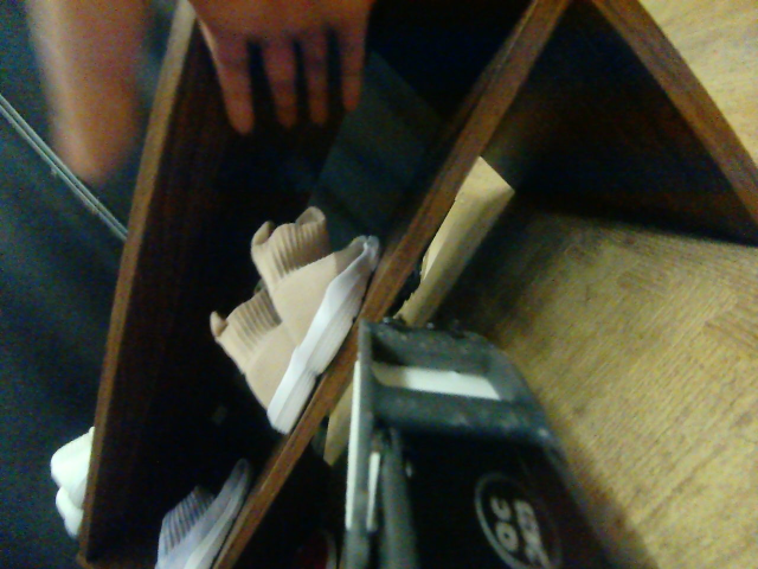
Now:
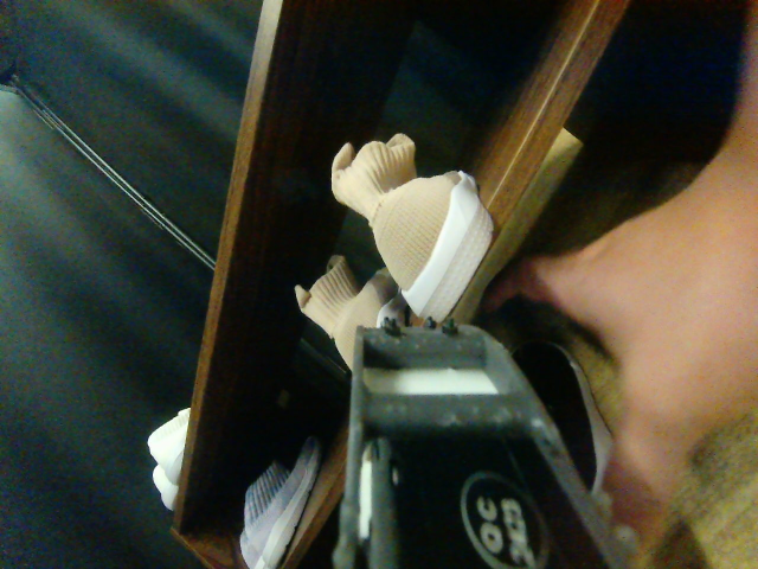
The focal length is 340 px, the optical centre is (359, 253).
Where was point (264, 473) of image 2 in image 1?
[185, 499]
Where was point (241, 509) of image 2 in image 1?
[157, 534]
